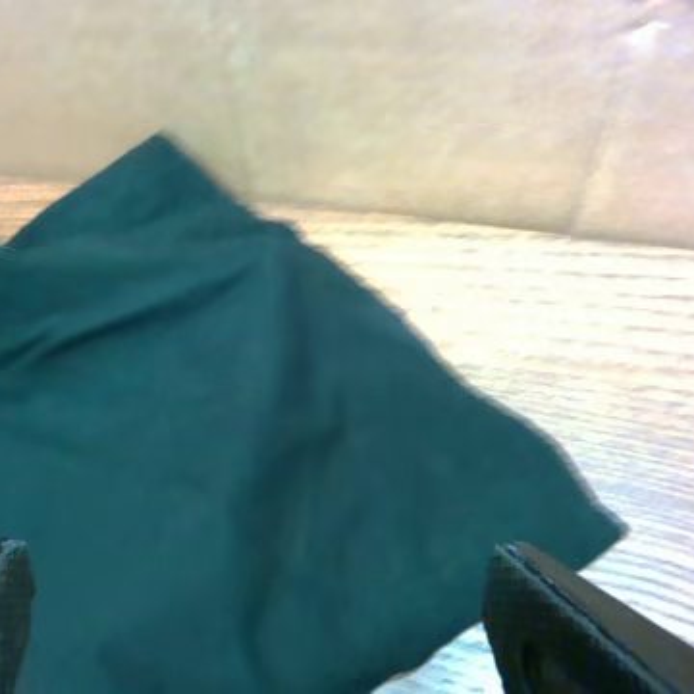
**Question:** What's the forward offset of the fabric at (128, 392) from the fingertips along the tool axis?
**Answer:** around 15.2 cm

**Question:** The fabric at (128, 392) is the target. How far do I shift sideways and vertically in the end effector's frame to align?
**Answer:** left: 5.3 cm; down: 5.2 cm

